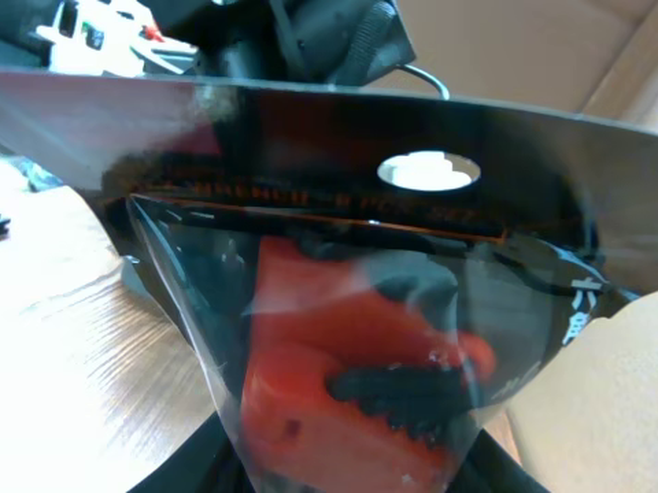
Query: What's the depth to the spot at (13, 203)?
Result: 600 millimetres
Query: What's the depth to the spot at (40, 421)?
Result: 368 millimetres
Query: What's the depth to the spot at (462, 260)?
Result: 68 millimetres
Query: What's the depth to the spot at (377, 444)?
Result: 61 millimetres
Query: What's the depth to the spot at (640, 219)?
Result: 61 millimetres
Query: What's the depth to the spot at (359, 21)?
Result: 227 millimetres
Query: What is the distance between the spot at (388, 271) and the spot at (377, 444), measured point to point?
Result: 24 millimetres
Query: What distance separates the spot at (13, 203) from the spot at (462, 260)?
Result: 692 millimetres
